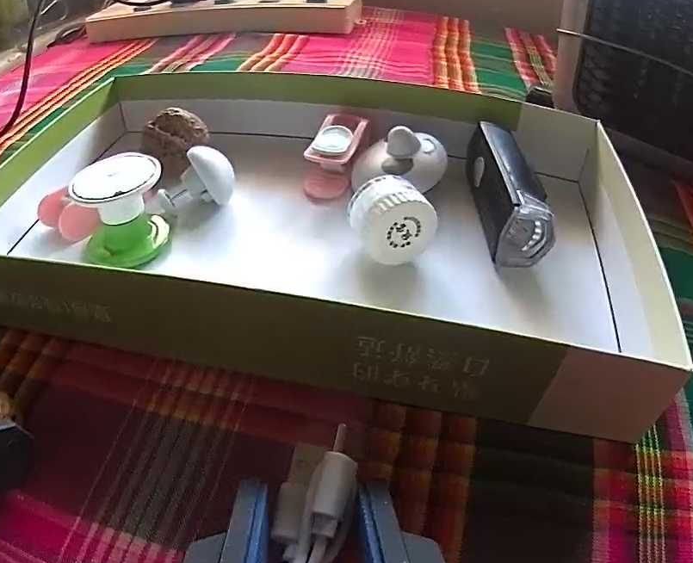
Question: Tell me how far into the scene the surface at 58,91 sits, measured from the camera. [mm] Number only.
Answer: 334

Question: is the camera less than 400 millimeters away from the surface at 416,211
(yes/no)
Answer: yes

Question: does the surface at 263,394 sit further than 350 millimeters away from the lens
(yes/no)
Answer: no

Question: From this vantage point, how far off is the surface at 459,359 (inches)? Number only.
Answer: 4.9

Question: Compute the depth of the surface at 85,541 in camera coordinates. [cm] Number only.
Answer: 11.0

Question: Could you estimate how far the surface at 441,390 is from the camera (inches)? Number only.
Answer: 5.3

